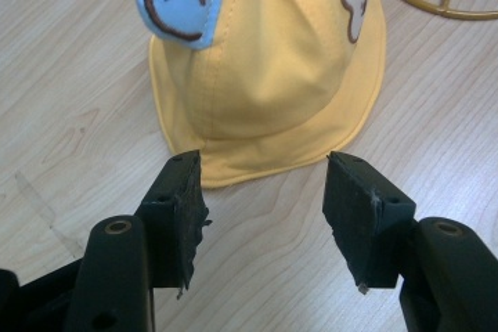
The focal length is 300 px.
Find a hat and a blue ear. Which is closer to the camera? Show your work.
Hat: pixel (266, 65), depth ≈ 15.2 cm
Blue ear: pixel (180, 20), depth ≈ 12.7 cm
Depths: 12.7 < 15.2
Answer: blue ear
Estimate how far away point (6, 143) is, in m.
0.254
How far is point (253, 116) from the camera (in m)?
0.164
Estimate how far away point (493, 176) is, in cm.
19.9
